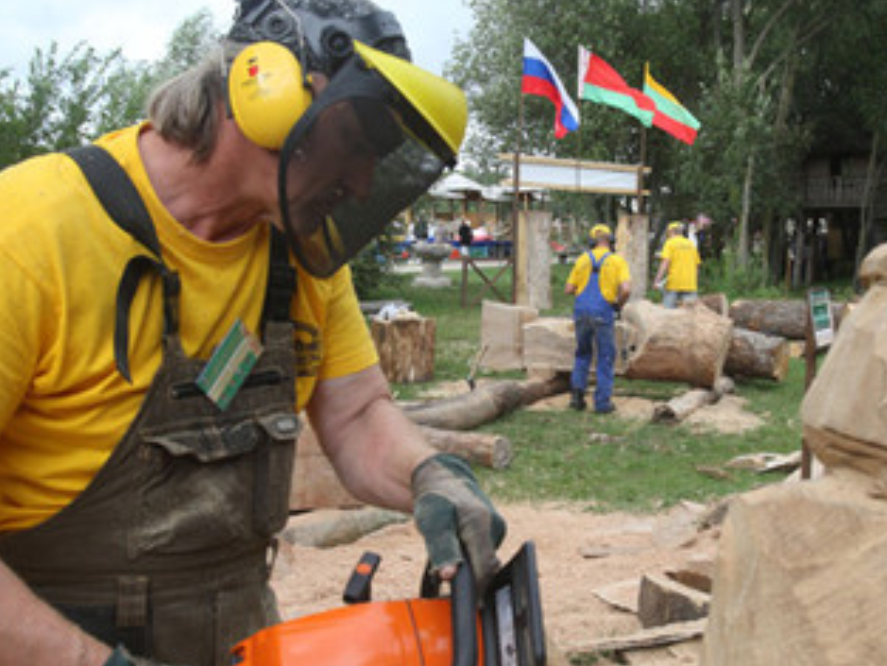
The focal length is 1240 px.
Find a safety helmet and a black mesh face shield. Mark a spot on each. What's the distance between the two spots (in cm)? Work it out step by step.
Safety helmet: pixel (344, 120), depth ≈ 130.2 cm
Black mesh face shield: pixel (352, 168), depth ≈ 137.1 cm
Gap across the image ≈ 3.7 cm
Depth gap = 137.1 − 130.2 = 6.9 cm
Total distance = √(gap across the image² + depth gap²) = √(3.7² + 6.9²) = 7.8 cm
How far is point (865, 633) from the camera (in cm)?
110.7
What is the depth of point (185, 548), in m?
1.371
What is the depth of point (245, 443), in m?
1.393
